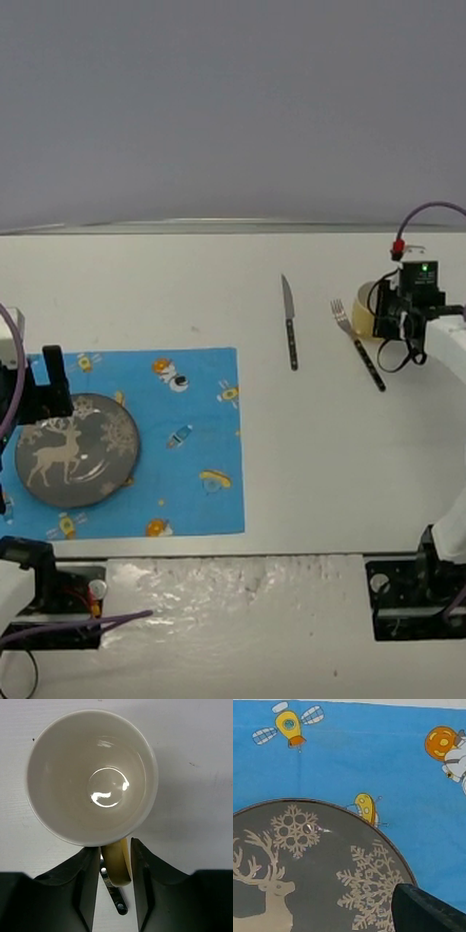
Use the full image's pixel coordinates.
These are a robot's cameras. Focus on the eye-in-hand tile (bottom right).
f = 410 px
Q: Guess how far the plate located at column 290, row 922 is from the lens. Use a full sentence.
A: The range from the camera to the plate located at column 290, row 922 is 0.336 m.
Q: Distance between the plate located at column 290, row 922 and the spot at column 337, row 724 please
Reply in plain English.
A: Straight-line distance, the plate located at column 290, row 922 to the spot at column 337, row 724: 0.186 m.
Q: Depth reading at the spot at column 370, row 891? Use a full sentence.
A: The estimated depth of the spot at column 370, row 891 from the camera is 0.351 m.
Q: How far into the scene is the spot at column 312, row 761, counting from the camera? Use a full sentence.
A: The spot at column 312, row 761 appears at a camera distance of 0.379 m.
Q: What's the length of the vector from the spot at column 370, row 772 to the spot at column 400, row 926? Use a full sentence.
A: Going straight from the spot at column 370, row 772 to the spot at column 400, row 926 covers 0.256 m.
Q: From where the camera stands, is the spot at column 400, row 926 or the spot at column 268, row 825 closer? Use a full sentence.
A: Of the spot at column 400, row 926 and the spot at column 268, row 825, nearest the camera position is the spot at column 400, row 926.
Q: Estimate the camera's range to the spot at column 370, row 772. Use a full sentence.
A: From the viewpoint of this photo, the spot at column 370, row 772 is 0.387 m away.
